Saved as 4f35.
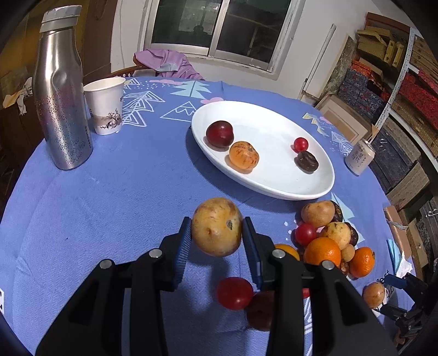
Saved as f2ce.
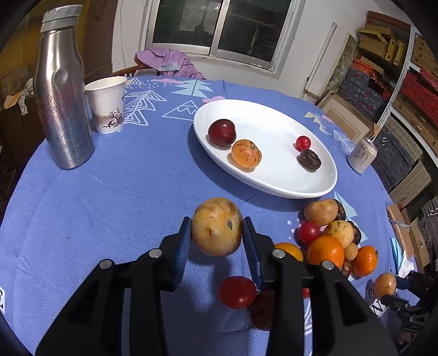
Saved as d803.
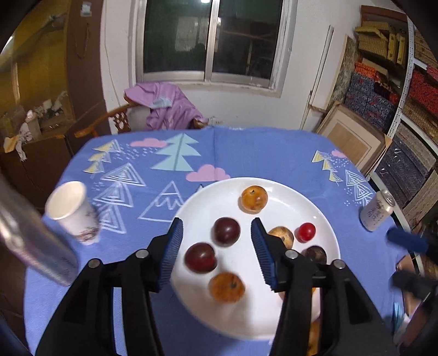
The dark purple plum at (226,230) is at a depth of 21.2 cm.
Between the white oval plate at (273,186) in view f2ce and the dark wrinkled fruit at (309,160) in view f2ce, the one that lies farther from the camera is the dark wrinkled fruit.
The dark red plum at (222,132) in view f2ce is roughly 3.8 cm across.
